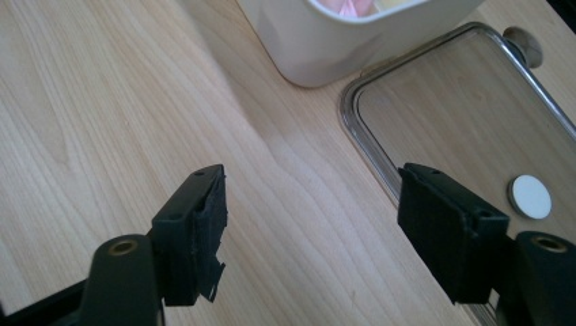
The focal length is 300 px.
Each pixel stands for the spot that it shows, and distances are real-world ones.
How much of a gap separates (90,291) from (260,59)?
0.191 meters

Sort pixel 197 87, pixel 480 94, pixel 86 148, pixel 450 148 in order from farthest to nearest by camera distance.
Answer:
pixel 480 94 → pixel 450 148 → pixel 197 87 → pixel 86 148

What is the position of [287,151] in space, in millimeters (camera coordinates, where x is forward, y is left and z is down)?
(199, 0, -8)

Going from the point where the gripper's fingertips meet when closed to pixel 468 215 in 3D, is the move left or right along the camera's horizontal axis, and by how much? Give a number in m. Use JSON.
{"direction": "right", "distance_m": 0.033}

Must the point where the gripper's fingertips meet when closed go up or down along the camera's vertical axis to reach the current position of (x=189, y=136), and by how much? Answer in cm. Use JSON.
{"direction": "up", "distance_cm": 2.3}

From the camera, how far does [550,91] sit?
28.5cm

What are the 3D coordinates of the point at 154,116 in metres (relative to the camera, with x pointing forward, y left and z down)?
(0.185, 0.084, -0.029)

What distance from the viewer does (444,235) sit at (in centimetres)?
7.5

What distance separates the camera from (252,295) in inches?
6.62

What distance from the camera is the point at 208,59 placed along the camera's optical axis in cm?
20.5

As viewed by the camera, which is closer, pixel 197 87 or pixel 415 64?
pixel 197 87

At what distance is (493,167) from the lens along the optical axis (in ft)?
0.775

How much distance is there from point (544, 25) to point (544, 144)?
151mm

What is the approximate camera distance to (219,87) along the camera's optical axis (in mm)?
201

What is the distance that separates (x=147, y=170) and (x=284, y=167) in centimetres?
8.4

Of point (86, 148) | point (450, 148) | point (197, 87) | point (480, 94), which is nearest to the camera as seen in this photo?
point (86, 148)

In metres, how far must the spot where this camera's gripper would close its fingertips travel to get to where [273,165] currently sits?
0.084

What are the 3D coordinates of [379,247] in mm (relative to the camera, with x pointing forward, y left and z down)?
(195, -61, 56)

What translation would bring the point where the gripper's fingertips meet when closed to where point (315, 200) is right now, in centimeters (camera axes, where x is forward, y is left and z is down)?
(8.2, -1.0, 1.8)

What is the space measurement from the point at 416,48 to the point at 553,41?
18.1 cm

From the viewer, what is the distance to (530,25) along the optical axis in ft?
1.012

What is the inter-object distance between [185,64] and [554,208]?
12.12 inches

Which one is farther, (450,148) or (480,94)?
(480,94)

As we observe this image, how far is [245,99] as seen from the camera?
8.00 inches

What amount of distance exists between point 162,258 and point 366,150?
171 millimetres

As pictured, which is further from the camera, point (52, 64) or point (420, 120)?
point (420, 120)

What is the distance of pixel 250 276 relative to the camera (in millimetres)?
171
